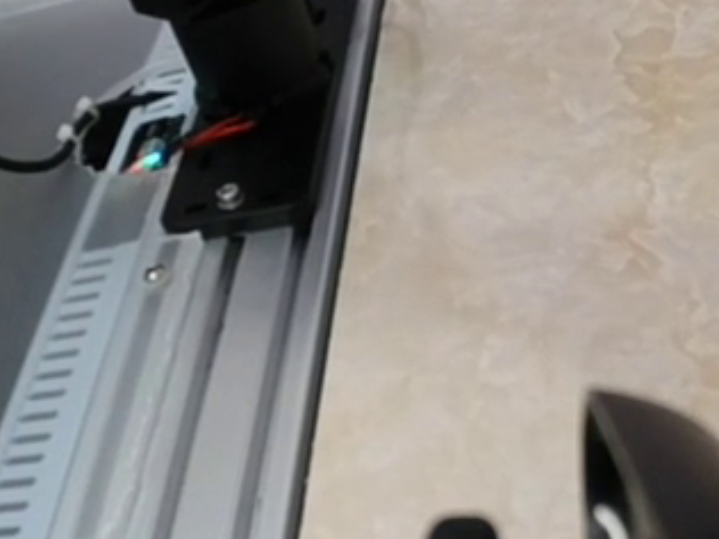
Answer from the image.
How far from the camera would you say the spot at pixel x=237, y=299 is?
46.5 centimeters
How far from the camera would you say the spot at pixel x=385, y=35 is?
58.5 centimeters
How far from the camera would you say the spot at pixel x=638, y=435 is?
9.6 centimeters
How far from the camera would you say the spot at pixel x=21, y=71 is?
68.3 centimeters
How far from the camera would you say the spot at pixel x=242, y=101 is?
53.8 centimeters
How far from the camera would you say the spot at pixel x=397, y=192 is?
48.7 centimeters
